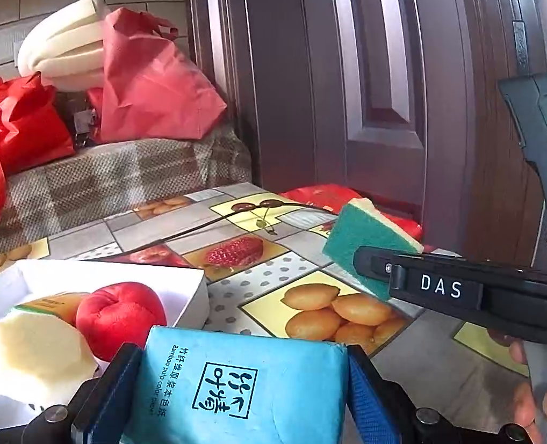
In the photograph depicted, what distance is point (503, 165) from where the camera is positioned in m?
0.371

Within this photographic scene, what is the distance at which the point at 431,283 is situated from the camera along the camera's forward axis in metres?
0.116

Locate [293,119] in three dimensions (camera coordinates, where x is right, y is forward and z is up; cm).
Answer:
(5.3, 81.7, 26.2)

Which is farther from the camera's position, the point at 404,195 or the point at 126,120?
the point at 404,195

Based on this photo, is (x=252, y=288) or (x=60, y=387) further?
(x=252, y=288)

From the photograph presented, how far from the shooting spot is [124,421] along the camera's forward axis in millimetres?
78

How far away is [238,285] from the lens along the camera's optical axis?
0.321 metres

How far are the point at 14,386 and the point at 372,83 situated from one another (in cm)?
77.3

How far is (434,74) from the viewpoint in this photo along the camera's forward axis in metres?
0.534

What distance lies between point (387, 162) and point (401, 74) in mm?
199

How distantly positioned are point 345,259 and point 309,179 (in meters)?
0.694

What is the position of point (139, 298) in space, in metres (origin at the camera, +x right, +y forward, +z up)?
(-0.096, 0.219, -0.054)

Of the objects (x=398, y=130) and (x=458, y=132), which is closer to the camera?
(x=458, y=132)

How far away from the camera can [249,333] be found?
0.836 feet

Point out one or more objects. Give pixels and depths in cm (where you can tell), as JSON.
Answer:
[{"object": "blue tissue pack", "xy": [244, 400], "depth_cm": 8.6}, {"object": "red plush apple", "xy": [120, 318], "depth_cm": 19.6}, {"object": "pale yellow foam block", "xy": [35, 357], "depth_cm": 12.6}, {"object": "white box", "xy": [186, 287]}]

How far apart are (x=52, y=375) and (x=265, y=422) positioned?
0.385ft

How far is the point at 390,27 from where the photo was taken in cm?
58.7

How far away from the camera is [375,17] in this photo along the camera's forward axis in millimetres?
609
